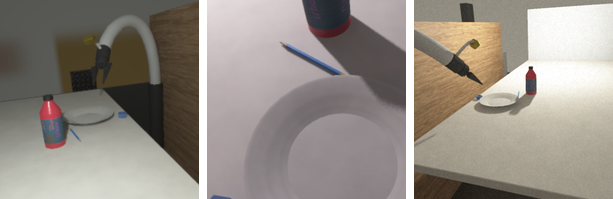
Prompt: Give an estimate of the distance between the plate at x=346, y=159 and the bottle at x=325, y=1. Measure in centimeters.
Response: 19.8 centimetres

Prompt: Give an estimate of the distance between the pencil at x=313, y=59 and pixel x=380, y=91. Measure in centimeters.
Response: 10.7 centimetres

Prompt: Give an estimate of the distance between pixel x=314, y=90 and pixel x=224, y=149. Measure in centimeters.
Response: 13.2 centimetres

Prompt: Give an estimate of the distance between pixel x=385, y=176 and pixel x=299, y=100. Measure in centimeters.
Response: 13.0 centimetres

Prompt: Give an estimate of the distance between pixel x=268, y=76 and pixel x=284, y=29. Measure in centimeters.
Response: 9.2 centimetres

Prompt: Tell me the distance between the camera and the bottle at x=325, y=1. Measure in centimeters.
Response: 35.7 centimetres

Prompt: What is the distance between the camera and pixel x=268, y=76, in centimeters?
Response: 39.2 centimetres

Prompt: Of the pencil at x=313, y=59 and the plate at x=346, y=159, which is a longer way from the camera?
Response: The pencil

